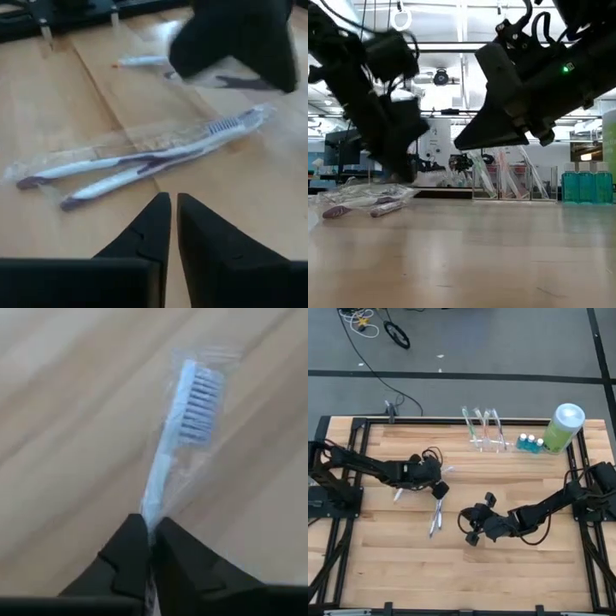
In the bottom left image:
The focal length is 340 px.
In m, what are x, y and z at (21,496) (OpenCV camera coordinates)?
(-0.059, 0.015, 0.143)

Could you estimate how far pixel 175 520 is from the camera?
145mm

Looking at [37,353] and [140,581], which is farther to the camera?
[37,353]

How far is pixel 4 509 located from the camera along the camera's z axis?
14.0 cm

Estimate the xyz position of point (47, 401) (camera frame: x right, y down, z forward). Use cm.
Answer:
(-5.2, -2.9, 15.9)

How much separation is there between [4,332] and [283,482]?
0.511ft

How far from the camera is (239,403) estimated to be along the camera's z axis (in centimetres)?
16.6

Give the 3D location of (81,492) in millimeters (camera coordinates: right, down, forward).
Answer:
(-32, 13, 145)

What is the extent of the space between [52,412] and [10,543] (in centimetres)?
6.3

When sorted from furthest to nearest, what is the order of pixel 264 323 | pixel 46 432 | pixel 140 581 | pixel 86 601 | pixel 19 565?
1. pixel 264 323
2. pixel 46 432
3. pixel 19 565
4. pixel 140 581
5. pixel 86 601

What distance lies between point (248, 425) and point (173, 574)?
4.04 inches

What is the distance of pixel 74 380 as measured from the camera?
16.4cm

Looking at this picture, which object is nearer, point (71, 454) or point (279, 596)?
point (279, 596)

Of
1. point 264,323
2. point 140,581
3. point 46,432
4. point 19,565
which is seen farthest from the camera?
point 264,323

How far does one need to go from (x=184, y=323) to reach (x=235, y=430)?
6.3cm

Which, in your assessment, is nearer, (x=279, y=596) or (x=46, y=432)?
(x=279, y=596)

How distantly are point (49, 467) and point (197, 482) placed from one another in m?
0.07

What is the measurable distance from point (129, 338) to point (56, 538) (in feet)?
0.35

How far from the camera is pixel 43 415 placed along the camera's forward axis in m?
0.16

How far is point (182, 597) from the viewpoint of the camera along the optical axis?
7.1 cm

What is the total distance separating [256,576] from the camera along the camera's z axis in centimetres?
14.0

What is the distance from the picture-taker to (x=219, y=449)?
0.16 metres

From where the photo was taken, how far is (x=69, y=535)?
0.14m
